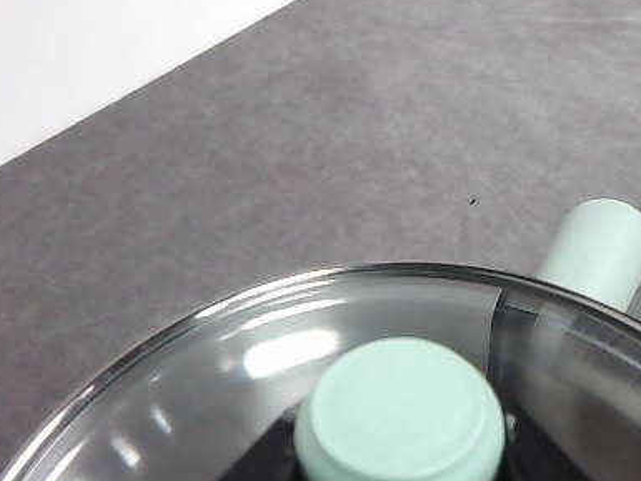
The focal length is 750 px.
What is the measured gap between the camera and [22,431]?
34.8 cm

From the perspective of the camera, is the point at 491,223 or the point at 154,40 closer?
the point at 491,223

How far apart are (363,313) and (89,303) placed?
0.252 metres

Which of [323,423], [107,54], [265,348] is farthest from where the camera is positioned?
[107,54]

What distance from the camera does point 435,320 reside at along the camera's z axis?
193 millimetres

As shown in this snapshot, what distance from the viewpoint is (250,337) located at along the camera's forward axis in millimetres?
188

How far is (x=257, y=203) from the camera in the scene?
0.468m

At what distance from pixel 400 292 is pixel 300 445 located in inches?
3.82

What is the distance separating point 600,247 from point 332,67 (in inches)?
15.83

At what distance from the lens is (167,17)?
1.963 ft

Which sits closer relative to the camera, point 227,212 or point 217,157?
point 227,212

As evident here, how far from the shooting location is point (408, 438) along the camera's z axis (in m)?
0.103

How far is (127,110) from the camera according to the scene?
56.9cm

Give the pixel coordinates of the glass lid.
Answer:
[173,448]

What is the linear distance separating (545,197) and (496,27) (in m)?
0.248

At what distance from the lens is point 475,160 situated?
0.487 m

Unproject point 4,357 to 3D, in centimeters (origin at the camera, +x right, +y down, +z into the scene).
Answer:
(-15.1, 5.6, 38.5)

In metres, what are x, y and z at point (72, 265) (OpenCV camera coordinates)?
(-0.136, 0.014, 0.435)
